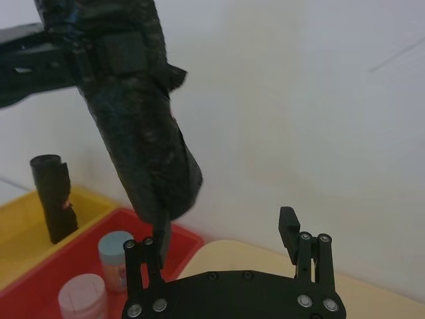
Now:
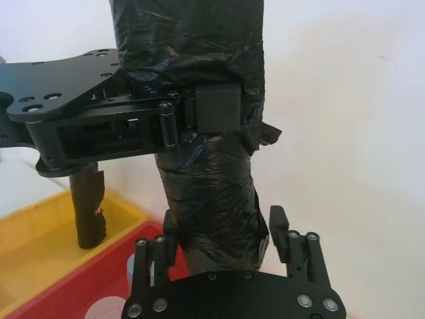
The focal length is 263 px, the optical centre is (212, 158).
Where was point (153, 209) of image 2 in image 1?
[121, 197]
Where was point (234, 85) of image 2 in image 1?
[136, 32]
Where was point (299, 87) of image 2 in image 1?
[236, 61]
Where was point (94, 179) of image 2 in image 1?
[58, 172]
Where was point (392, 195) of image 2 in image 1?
[325, 147]
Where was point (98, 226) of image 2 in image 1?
[68, 220]
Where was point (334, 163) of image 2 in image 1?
[275, 126]
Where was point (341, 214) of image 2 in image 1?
[287, 172]
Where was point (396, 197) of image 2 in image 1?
[328, 148]
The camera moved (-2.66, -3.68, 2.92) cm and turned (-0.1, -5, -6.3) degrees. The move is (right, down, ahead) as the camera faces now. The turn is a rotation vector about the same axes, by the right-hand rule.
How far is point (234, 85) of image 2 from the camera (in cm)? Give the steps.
Match in image 1: (136, 32)
Lens distortion: small
Corrected for the turn = (136, 32) rotated by (0.1, 5, 6.3) degrees = (174, 28)
Shift in x = 174 - 234 = -60 px
Pixels from centre = 174 - 212 = -38 px
Depth = (focal length * move right - pixels from centre * move ahead) / shift = (263 * (-2.66) - (-38) * 2.92) / (-60) = (-699.58 - (-110.96)) / (-60) = -588.62 / (-60) = 9.8 cm
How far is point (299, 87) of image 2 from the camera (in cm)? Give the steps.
Match in image 1: (236, 61)
Lens distortion: small
Corrected for the turn = (236, 61) rotated by (0.1, 5, 6.3) degrees = (270, 64)
Shift in x = 270 - 299 = -29 px
Pixels from centre = 270 - 212 = 58 px
Depth = (focal length * move right - pixels from centre * move ahead) / shift = (263 * (-2.66) - 58 * 2.92) / (-29) = (-699.58 - 169.36) / (-29) = -868.94 / (-29) = 30.0 cm
